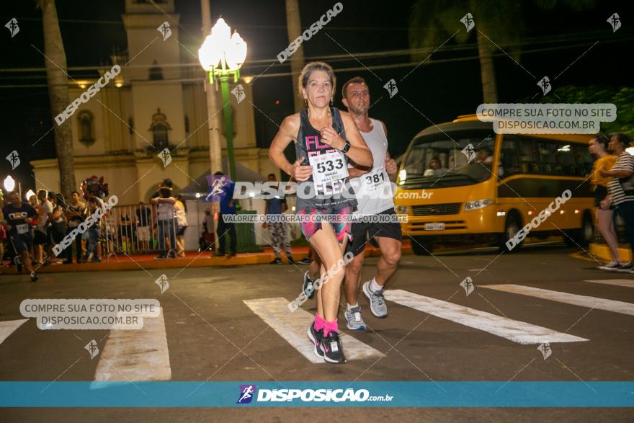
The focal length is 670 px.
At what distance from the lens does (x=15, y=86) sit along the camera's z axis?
26953mm

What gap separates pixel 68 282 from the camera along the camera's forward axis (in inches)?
493

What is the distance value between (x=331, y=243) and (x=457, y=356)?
1259 millimetres

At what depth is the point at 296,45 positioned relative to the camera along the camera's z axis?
18.0m

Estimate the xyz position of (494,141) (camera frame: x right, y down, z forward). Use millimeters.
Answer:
(4216, -1659, 15930)

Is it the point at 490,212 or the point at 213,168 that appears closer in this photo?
the point at 490,212

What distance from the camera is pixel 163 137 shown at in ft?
159

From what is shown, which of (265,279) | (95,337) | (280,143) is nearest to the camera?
(280,143)

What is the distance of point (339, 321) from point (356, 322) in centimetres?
60

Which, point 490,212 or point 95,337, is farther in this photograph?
point 490,212

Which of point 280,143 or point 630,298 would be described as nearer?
point 280,143

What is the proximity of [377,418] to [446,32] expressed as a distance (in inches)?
883

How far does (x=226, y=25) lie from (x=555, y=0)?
37.8 ft

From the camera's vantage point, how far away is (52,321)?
7.75m

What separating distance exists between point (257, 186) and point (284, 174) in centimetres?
2785

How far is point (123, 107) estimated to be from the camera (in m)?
49.5

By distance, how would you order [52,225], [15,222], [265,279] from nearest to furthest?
[265,279], [15,222], [52,225]

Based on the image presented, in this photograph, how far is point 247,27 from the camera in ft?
142

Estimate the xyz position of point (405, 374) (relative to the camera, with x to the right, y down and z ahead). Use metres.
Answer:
(0.60, 1.10, 4.55)

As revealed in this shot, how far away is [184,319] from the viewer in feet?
24.1

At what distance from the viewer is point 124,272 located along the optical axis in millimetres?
14812

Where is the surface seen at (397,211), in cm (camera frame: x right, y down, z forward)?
(196, 0, 1639)

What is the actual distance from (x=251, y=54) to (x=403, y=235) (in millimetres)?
35207
